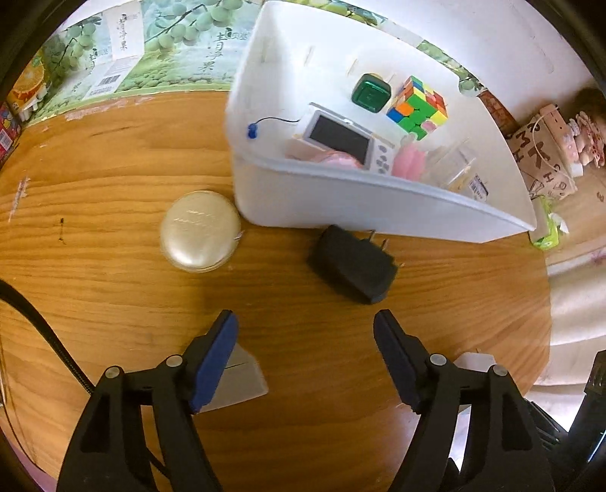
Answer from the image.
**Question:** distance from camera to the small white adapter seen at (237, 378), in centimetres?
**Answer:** I'd estimate 11.0cm.

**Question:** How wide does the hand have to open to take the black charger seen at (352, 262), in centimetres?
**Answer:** Around 4.1cm across.

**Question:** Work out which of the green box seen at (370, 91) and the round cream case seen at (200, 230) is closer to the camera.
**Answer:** The round cream case is nearer the lens.

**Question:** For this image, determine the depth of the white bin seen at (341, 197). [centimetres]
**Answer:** Somewhere near 11.3cm.

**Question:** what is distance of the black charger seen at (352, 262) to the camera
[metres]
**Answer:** 0.151m, roughly.

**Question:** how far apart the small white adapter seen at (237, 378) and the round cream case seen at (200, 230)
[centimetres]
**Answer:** ~9.0cm

